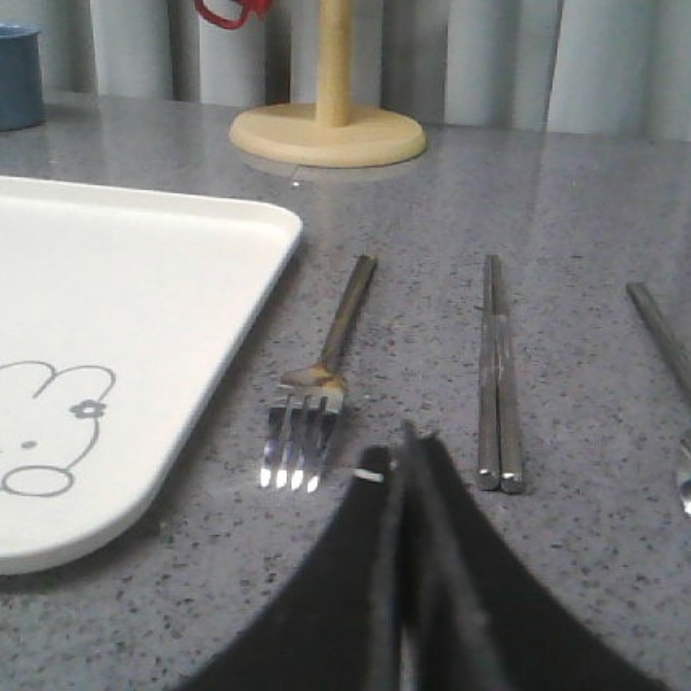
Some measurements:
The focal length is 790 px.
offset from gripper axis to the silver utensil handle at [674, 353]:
Right 11.3 centimeters and down 7.1 centimeters.
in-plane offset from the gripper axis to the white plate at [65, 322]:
Left 13.9 centimeters and down 5.9 centimeters.
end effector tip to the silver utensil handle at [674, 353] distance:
24.3 centimeters.
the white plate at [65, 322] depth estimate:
33.0 centimeters.
